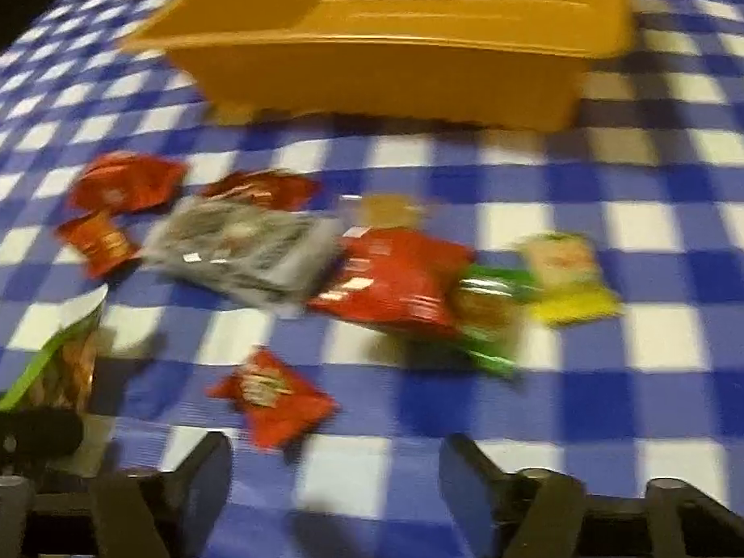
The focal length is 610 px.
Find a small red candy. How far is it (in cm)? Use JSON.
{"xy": [279, 404], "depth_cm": 20.2}
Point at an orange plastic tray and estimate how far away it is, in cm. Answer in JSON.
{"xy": [481, 17], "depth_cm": 37.4}
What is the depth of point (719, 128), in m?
0.257
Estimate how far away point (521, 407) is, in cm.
19.4
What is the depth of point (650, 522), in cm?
7.3
